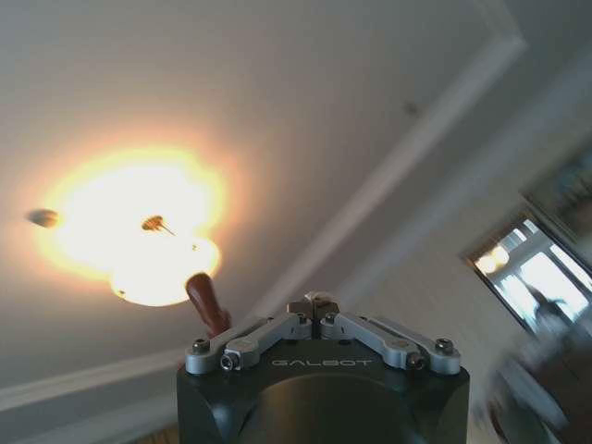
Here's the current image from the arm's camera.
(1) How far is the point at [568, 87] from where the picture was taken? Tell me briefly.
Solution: Roughly 2.71 m.
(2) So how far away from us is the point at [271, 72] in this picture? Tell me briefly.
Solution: Estimated at 1.62 m.
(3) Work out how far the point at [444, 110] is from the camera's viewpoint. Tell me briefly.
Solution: Around 2.37 m.
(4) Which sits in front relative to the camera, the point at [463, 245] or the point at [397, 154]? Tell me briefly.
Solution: The point at [397, 154].
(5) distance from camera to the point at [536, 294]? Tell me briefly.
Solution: It's 2.90 m away.
